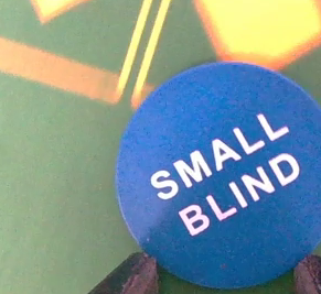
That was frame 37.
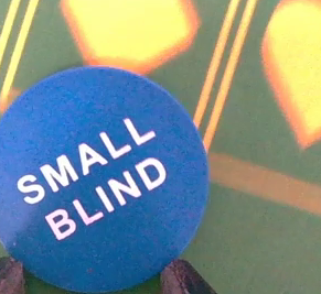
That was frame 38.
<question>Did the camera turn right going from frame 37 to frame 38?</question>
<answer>yes</answer>
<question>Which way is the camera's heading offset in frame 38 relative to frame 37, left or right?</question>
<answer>right</answer>
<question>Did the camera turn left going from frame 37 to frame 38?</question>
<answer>no</answer>
